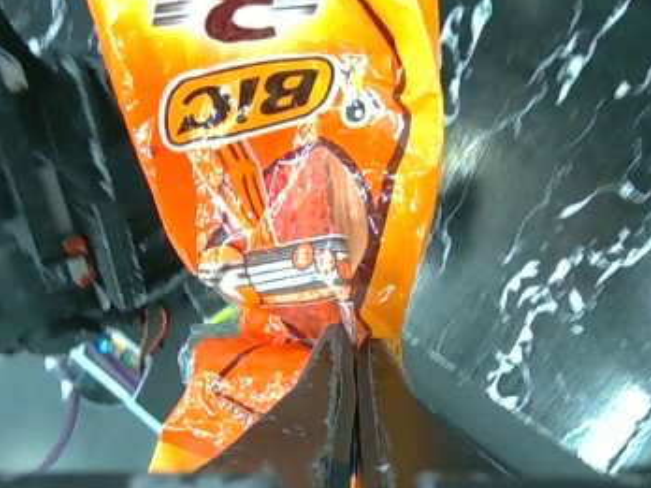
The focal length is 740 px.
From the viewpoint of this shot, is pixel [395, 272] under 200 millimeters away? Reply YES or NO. YES
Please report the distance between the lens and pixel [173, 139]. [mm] 132 millimeters
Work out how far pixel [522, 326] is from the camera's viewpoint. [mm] 439 millimeters
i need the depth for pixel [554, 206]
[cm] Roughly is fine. 43 centimeters
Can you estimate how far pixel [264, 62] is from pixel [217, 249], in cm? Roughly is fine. 4 centimeters
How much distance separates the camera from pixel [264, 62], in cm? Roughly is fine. 12 centimeters
